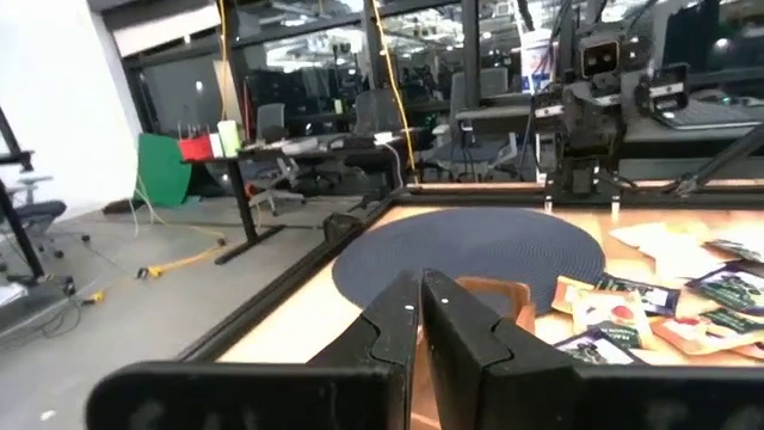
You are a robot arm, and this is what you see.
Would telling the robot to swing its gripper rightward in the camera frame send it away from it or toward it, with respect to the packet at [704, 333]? Toward it.
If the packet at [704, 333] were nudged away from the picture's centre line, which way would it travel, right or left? Right.
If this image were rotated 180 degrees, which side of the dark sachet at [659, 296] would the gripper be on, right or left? Right.
